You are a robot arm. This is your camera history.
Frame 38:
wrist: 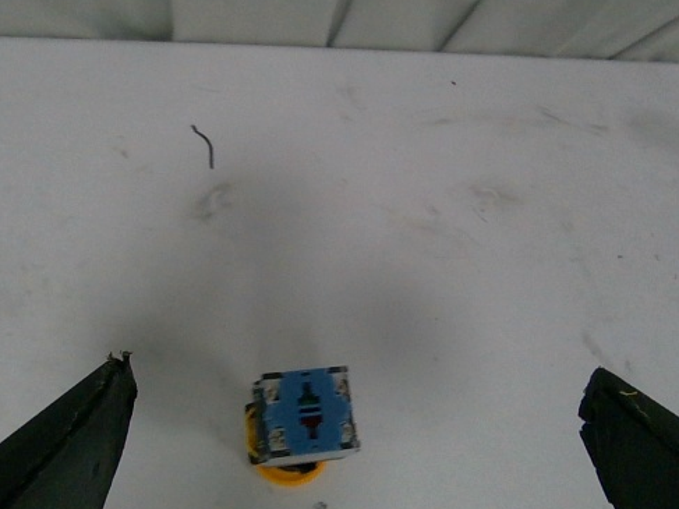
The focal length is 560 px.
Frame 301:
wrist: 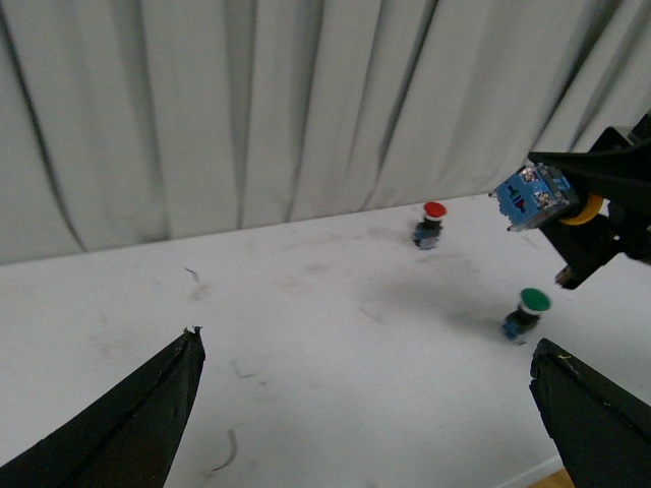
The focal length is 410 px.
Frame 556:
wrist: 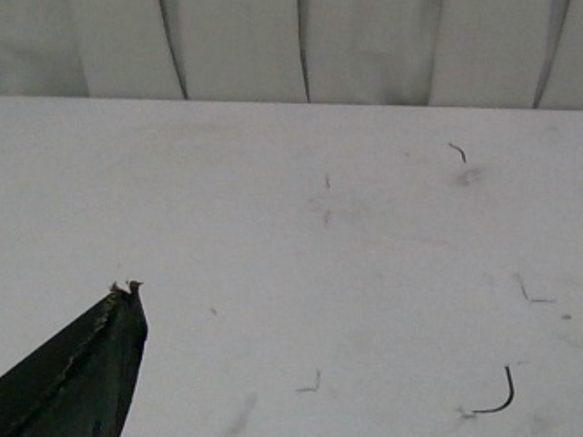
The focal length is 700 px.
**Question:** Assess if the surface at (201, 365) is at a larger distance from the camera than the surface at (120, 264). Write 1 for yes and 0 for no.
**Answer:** 0

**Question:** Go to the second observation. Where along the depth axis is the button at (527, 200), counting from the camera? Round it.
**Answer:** approx. 24 centimetres

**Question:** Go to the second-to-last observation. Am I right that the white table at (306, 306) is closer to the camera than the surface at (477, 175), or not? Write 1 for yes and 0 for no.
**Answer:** 1

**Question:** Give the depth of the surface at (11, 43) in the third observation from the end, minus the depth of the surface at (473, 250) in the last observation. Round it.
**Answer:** -17 centimetres

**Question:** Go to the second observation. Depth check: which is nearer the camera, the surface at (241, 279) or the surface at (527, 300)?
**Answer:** the surface at (527, 300)

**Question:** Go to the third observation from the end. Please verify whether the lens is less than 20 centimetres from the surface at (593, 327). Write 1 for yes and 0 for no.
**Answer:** 0

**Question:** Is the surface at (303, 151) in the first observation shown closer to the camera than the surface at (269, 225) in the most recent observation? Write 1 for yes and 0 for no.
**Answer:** 1

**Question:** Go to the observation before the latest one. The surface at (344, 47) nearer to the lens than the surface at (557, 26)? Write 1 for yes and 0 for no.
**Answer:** 1

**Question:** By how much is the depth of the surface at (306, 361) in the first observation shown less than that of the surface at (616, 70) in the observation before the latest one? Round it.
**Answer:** 46 centimetres

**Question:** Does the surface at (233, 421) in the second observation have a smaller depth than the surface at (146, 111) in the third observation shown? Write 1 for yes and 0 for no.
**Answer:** 1

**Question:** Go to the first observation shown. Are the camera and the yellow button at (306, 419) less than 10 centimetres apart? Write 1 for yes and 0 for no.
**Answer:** 0

